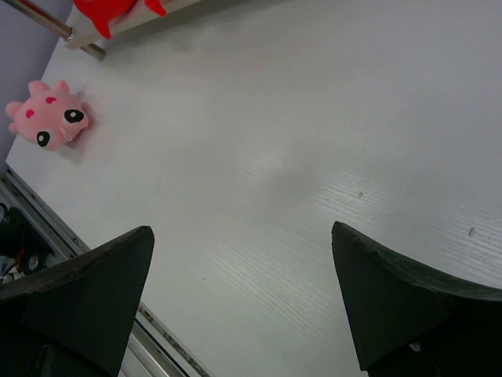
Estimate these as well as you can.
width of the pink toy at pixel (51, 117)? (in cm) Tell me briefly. The pink toy at pixel (51, 117) is roughly 11.0cm across.
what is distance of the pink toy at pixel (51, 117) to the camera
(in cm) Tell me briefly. The pink toy at pixel (51, 117) sits 53.1cm from the camera.
